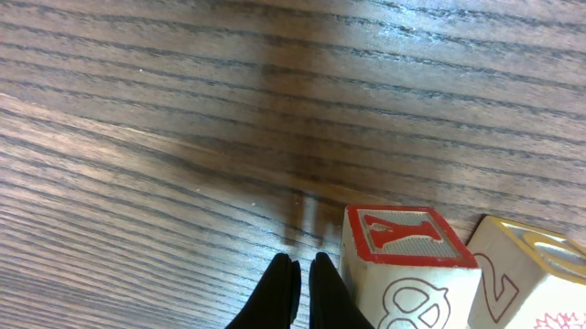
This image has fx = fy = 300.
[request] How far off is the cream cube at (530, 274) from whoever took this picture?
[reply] About 2.9 inches.
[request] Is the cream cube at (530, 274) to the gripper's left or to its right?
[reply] Right.
